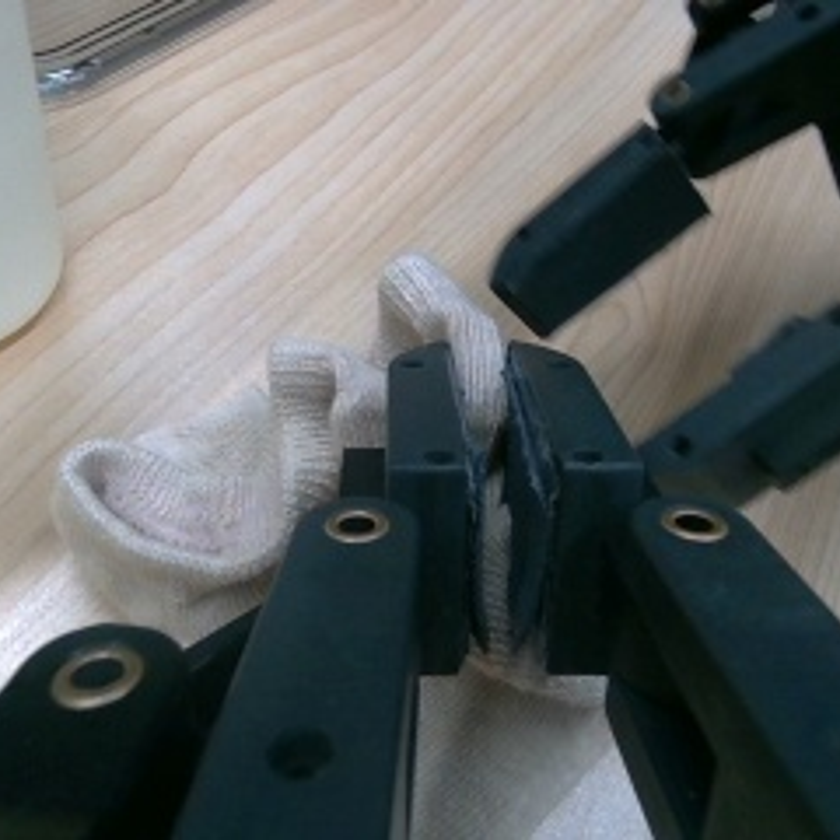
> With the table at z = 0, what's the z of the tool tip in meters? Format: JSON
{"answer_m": 0.043}
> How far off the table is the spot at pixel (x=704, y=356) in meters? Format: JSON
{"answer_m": 0.000}
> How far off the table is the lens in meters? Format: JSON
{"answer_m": 0.131}
